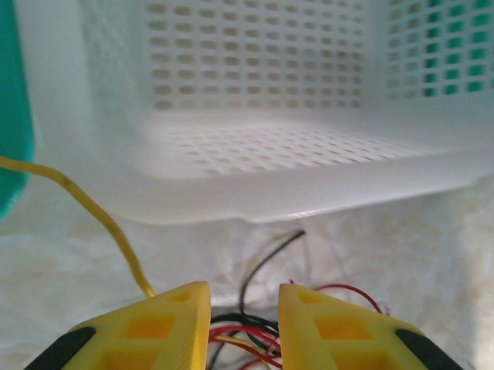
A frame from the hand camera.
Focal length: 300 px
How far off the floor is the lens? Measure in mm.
About 206mm
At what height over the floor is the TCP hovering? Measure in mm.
About 126mm
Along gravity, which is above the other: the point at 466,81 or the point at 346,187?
The point at 346,187
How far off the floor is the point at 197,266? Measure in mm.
About 0mm
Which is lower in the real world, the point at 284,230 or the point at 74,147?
The point at 284,230
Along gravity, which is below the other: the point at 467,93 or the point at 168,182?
The point at 467,93
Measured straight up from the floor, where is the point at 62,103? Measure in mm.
About 105mm
